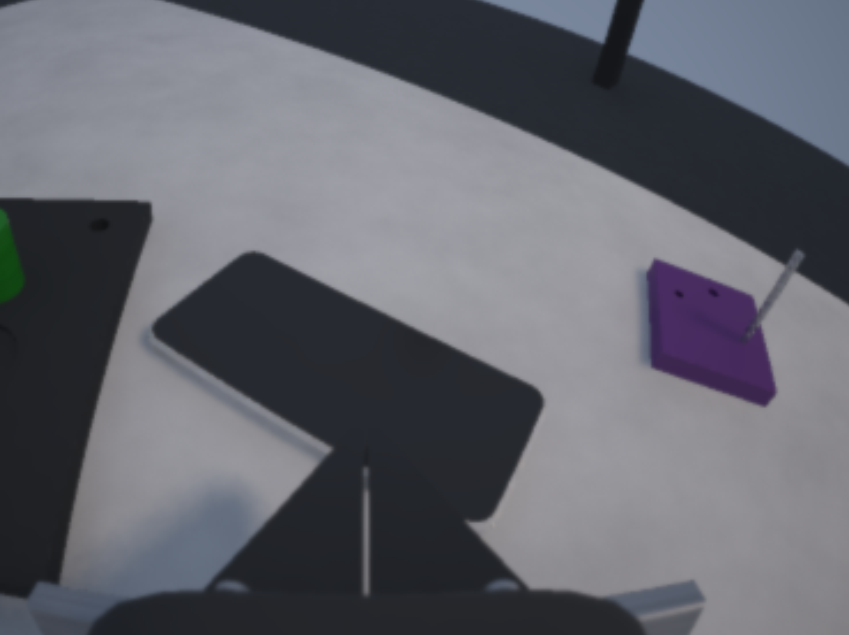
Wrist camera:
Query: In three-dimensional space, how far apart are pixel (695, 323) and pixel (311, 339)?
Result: 18.5 cm
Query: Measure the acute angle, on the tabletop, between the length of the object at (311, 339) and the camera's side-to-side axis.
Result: 26°
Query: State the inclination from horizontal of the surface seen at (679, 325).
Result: 0°
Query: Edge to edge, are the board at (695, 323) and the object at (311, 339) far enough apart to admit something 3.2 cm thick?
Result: Yes
